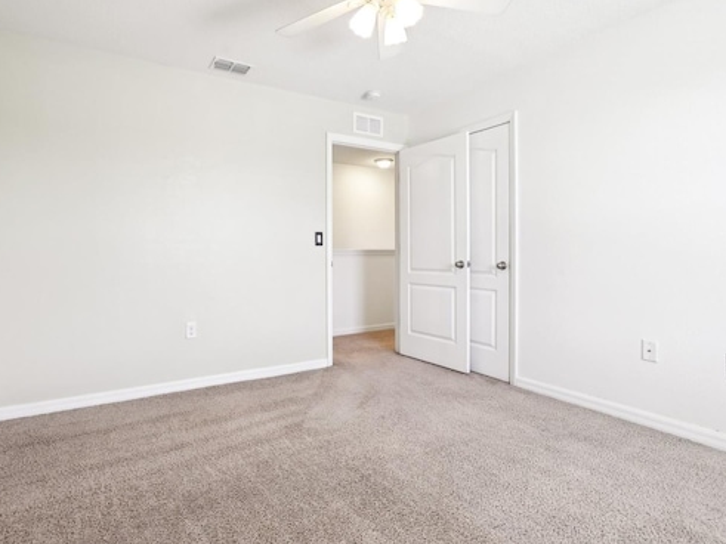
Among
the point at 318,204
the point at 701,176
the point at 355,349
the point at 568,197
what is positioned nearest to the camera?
the point at 701,176

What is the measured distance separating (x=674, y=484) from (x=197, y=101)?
3.51 meters

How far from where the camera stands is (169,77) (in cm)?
281

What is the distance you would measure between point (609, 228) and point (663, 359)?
2.60ft

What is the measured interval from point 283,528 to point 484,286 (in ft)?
7.97

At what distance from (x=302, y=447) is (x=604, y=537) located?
4.20 feet

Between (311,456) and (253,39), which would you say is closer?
(311,456)

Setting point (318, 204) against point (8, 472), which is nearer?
point (8, 472)

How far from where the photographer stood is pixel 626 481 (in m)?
1.87

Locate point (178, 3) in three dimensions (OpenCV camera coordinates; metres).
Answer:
(-1.00, -1.45, 2.11)

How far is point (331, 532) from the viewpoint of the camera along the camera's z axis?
1445 mm

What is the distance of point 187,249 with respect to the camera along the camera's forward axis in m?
2.92

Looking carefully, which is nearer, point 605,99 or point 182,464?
point 182,464

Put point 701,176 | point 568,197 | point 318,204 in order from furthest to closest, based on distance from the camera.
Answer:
point 318,204
point 568,197
point 701,176

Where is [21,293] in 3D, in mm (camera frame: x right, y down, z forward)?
(-2094, 131, 2356)

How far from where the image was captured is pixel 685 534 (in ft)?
5.01

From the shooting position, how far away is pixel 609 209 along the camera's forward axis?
260 centimetres

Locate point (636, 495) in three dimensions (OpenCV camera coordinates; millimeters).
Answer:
(1088, 897, 1756)

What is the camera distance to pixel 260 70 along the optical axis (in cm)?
294

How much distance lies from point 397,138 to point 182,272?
2356 mm

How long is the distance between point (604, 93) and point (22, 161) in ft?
11.8

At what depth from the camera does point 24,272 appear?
7.74 feet

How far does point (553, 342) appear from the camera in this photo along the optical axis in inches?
115
